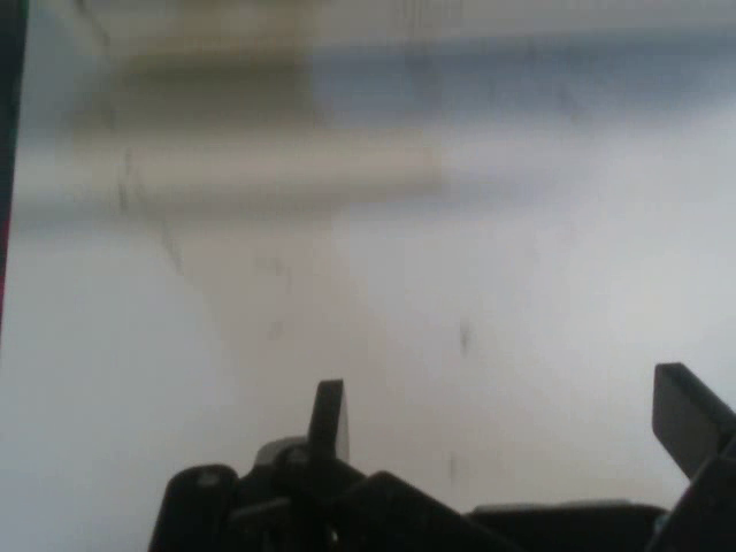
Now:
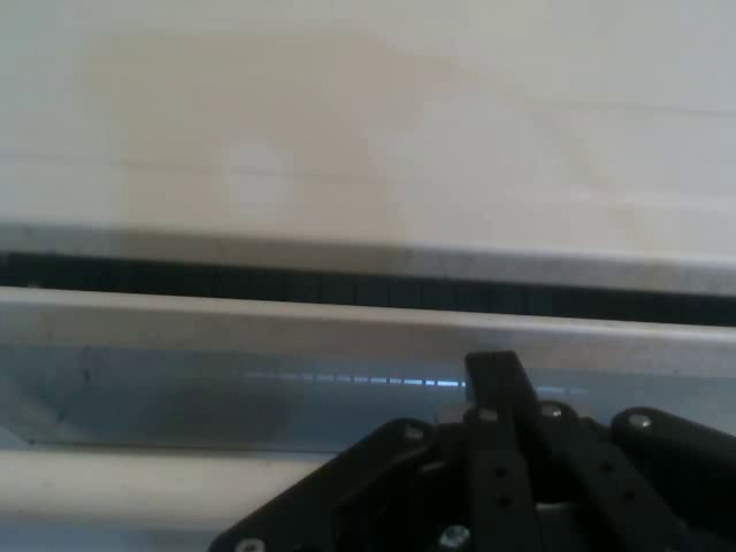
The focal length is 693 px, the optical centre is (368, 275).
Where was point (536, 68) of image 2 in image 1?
out of view
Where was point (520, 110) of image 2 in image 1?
out of view
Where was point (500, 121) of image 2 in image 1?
out of view
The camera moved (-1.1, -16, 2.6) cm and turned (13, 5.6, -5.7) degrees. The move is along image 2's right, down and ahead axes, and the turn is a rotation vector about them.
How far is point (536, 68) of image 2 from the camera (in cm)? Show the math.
In image 1: out of view, so can't triangulate
Depth: about 21.4 cm
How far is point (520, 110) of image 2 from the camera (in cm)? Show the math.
In image 1: out of view, so can't triangulate
Depth: about 20.6 cm
